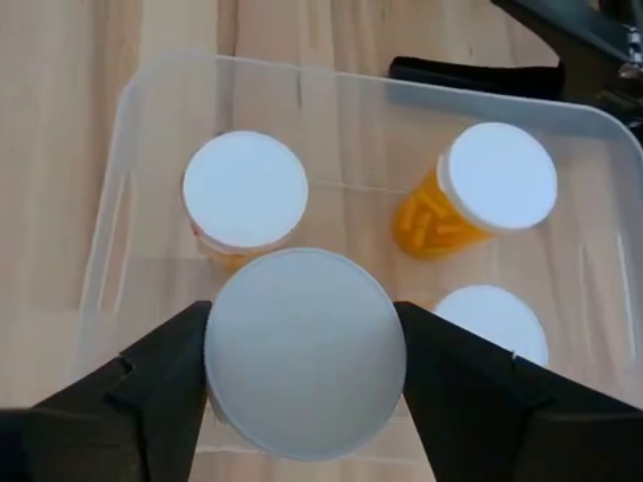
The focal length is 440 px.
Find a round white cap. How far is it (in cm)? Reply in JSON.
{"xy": [481, 308], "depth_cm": 15.6}
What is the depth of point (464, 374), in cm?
7.5
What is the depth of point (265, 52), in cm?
25.6
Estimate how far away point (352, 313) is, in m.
0.096
